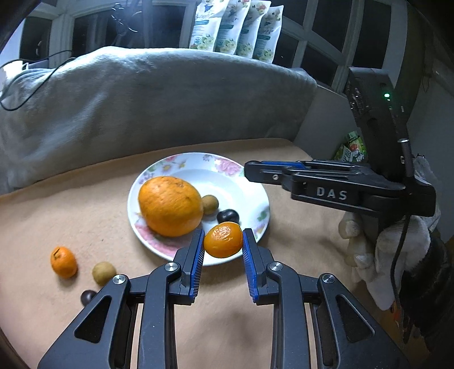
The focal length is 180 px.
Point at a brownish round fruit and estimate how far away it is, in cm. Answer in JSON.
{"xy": [104, 273], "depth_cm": 12.9}
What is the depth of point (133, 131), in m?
0.234
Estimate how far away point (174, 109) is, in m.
0.251
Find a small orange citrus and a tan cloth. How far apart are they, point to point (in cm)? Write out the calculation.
Small orange citrus: at (222, 239), depth ≈ 10.8 cm
Tan cloth: at (84, 198), depth ≈ 20.5 cm
Difference in the image plane ≈ 21.2 cm
Depth difference = 20.5 − 10.8 = 9.7 cm
Total distance = √(difference in the image plane² + depth difference²) = √(21.2² + 9.7²) = 23.3 cm
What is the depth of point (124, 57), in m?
0.160
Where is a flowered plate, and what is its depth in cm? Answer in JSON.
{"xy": [227, 165], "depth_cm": 27.3}
